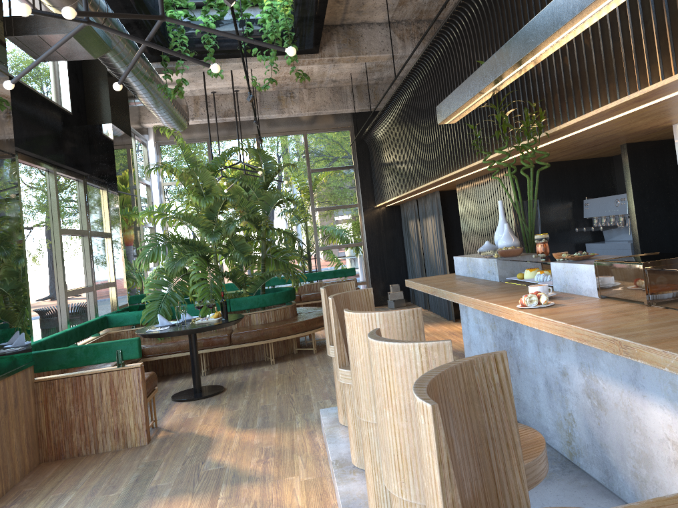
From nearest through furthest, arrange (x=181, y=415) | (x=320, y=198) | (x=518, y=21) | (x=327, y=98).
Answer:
(x=518, y=21) < (x=181, y=415) < (x=327, y=98) < (x=320, y=198)

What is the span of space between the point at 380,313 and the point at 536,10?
2.81 meters

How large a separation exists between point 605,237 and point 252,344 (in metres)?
4.31

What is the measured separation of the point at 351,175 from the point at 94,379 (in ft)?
26.9

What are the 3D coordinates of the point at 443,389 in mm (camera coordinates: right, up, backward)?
(239, -307, -1362)

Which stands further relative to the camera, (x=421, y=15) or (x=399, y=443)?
(x=421, y=15)

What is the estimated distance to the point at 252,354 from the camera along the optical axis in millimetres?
7954

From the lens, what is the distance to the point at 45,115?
642 cm

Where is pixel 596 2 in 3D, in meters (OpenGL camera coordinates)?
(1.07, 1.05, -2.31)

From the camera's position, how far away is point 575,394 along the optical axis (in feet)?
9.74

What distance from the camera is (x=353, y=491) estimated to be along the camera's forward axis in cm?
318

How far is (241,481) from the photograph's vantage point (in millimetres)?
3952

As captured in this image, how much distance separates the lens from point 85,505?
3.95m

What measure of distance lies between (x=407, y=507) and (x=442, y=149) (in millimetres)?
5492

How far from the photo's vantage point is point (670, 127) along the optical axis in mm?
4381

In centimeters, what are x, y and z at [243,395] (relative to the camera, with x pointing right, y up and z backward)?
(-94, -141, -623)

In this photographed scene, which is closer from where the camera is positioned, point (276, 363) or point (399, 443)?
point (399, 443)

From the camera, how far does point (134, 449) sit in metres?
4.95

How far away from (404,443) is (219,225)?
7448mm

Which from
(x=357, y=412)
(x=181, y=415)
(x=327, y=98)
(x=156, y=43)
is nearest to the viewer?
(x=357, y=412)

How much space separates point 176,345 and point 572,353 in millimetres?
5433

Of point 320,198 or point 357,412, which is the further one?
point 320,198

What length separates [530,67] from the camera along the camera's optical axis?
3.26 m
